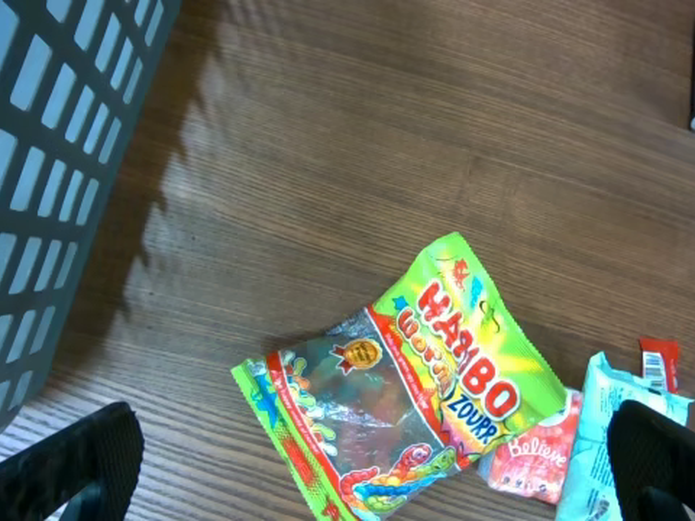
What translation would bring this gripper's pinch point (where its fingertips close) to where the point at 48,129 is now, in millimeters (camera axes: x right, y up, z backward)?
(-131, 89, -110)

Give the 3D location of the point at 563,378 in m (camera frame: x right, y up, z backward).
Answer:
(0.157, -0.086, -0.330)

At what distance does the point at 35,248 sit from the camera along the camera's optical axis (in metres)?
0.23

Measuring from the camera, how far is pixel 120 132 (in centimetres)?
28.7

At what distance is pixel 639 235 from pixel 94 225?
14.86 inches

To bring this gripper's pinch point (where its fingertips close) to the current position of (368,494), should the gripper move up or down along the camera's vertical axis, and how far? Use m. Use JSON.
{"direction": "down", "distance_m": 0.109}

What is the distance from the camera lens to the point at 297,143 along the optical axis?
330mm

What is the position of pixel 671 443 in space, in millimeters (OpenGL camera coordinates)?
(53, -30, -73)

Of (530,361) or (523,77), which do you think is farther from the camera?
(523,77)

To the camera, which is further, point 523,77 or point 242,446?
point 523,77

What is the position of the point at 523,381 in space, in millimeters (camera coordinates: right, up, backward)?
(112, -77, -292)

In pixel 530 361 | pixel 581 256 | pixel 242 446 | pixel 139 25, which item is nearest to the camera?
pixel 139 25

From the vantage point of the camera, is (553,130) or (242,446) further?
(553,130)

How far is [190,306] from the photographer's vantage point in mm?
319

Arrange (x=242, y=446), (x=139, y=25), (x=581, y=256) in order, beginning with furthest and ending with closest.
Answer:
(x=581, y=256)
(x=242, y=446)
(x=139, y=25)

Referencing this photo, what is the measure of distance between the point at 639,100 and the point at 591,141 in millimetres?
53

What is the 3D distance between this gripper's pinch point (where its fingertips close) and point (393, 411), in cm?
19.7

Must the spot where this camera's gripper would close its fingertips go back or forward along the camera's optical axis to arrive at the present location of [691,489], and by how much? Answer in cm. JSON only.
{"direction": "back", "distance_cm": 2.7}

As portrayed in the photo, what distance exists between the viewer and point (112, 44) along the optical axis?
236mm

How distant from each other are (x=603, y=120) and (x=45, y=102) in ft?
1.15

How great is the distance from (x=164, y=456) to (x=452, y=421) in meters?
0.19

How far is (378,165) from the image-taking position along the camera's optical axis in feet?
1.09

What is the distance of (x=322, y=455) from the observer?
28.9 cm

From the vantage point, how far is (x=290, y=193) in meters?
0.33

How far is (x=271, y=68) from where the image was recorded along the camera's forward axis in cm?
33.2

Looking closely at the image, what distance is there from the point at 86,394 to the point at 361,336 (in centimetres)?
18.2

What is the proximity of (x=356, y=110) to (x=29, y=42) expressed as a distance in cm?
20.1
